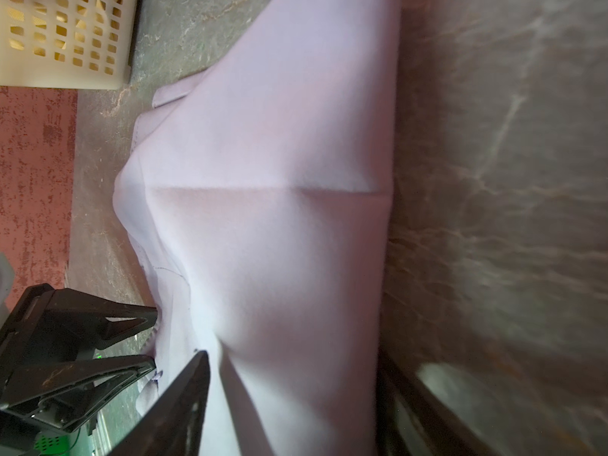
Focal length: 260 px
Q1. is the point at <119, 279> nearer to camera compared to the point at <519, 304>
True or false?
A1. false

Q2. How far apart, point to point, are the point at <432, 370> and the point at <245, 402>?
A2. 65 millimetres

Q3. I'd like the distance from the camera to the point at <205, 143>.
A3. 93 millimetres

